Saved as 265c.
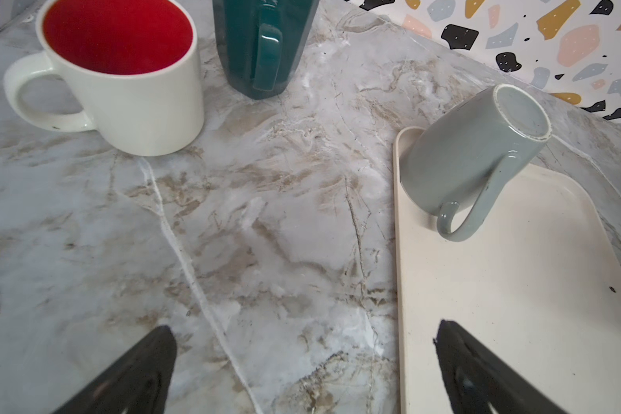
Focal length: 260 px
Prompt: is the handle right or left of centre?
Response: left

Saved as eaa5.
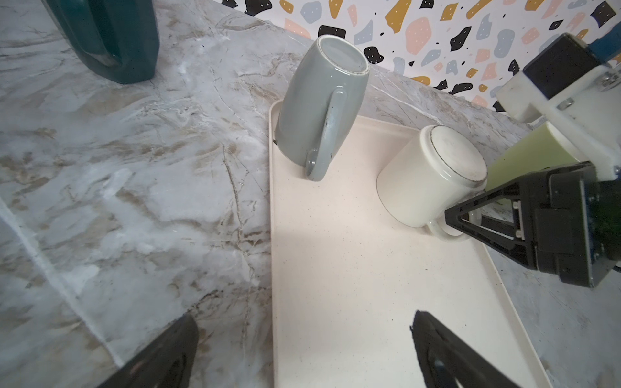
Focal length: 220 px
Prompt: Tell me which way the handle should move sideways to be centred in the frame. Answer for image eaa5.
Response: left

